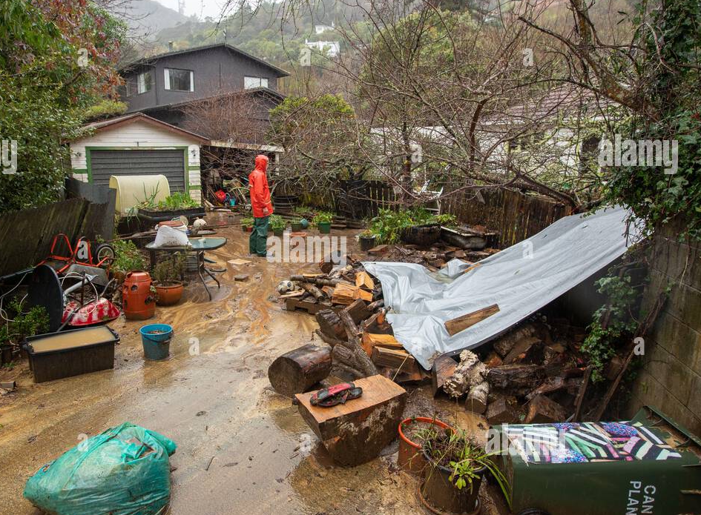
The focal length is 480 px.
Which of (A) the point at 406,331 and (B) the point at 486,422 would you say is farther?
(A) the point at 406,331

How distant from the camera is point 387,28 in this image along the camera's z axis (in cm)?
769

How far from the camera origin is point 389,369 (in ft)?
17.7

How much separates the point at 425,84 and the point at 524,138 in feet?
5.39

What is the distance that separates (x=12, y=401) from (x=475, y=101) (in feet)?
19.6

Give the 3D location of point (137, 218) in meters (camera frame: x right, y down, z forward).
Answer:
(-5.49, -1.01, 11.84)

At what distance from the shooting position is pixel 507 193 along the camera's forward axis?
374 inches

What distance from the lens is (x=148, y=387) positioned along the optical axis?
4.88 meters

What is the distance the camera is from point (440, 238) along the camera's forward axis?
9735mm

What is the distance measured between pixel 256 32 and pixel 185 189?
132ft

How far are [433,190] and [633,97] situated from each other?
8460mm

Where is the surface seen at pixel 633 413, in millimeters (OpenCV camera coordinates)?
(2454, 1370, 4323)

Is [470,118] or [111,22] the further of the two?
[111,22]

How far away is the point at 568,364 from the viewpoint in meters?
4.98

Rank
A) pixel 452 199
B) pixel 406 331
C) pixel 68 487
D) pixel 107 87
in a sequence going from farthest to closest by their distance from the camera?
pixel 107 87
pixel 452 199
pixel 406 331
pixel 68 487

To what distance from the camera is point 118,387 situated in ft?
15.7

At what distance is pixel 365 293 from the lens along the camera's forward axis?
23.9 ft

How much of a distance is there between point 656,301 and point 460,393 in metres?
1.94

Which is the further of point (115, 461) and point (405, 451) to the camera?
point (405, 451)

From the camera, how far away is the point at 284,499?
3364 millimetres

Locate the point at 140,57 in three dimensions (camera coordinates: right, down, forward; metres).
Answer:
(-11.58, -10.97, 25.81)

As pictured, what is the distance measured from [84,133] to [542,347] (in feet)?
44.1

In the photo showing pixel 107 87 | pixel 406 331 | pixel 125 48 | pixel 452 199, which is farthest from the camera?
pixel 125 48
